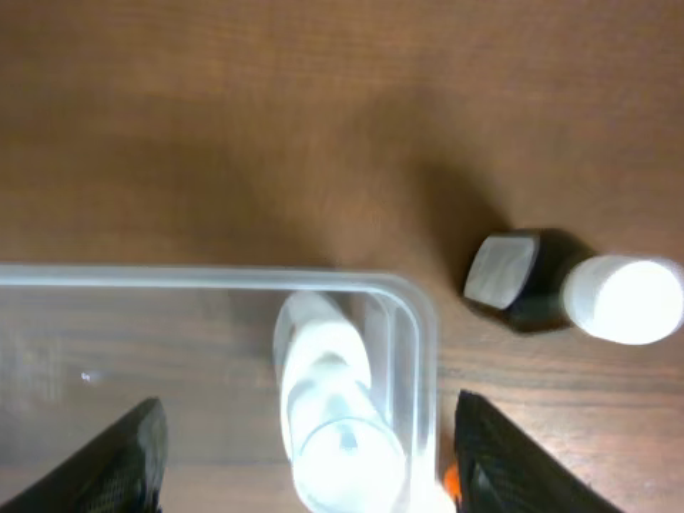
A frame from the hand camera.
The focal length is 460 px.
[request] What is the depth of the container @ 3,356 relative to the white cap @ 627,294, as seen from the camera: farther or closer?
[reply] farther
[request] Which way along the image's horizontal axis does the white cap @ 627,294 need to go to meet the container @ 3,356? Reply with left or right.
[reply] left
